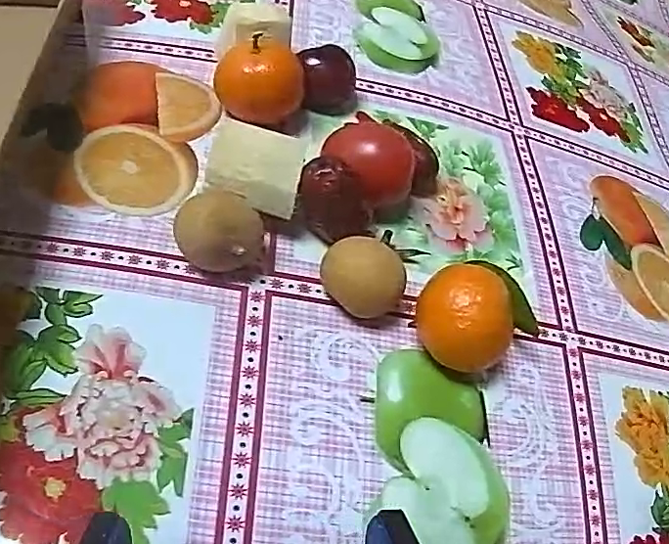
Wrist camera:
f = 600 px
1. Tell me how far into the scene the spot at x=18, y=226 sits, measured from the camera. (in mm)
Maybe 188 mm.
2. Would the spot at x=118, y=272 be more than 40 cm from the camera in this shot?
No.
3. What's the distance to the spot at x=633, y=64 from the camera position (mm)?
About 399 mm from the camera.
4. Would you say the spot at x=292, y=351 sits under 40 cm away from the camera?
Yes.
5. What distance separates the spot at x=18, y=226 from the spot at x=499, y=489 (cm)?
Roughly 18.5 cm in a straight line.
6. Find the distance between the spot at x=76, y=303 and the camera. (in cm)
Depth: 17.7 cm.
